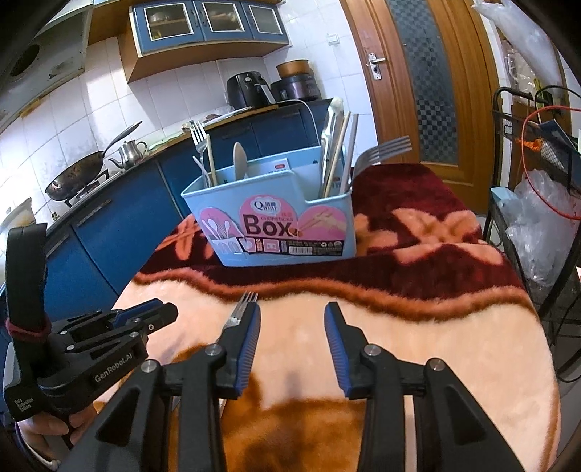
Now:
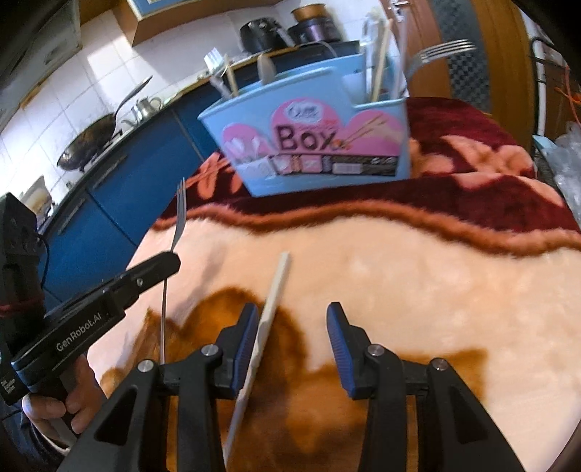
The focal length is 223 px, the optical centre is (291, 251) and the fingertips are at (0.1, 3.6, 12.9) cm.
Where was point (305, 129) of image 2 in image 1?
[267, 219]
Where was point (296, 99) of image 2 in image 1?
[260, 195]
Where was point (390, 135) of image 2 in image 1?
[335, 225]
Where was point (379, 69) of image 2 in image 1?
[333, 162]
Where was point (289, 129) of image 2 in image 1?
[254, 218]
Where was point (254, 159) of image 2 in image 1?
[225, 237]
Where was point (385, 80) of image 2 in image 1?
[339, 169]
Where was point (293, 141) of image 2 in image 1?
[257, 228]
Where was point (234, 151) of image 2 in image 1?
[209, 228]
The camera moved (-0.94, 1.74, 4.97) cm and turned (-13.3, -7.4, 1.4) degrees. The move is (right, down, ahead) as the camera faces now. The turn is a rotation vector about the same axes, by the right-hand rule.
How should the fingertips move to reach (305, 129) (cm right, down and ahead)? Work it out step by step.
Same point in image 1: (267, 219)
Lens distortion: too large to triangulate
Estimated depth ≈ 16.7 cm
Right of the camera ≈ 1.2 cm
Down from the camera ≈ -10.3 cm
From the fingertips = (right, down, depth) − fingertips = (1.2, -10.3, 16.7) − (0.1, 3.6, 12.9) = (1.1, -13.9, 3.8) cm
If I closed now, would that point be between the fingertips? no
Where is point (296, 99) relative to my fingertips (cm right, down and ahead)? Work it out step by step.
Same point in image 1: (260, 195)
Lens distortion: too large to triangulate
Estimated depth ≈ 14.4 cm
Right of the camera ≈ 0.4 cm
Down from the camera ≈ -11.9 cm
From the fingertips = (right, down, depth) − fingertips = (0.4, -11.9, 14.4) − (0.1, 3.6, 12.9) = (0.3, -15.5, 1.5) cm
If I closed now, would that point be between the fingertips? no
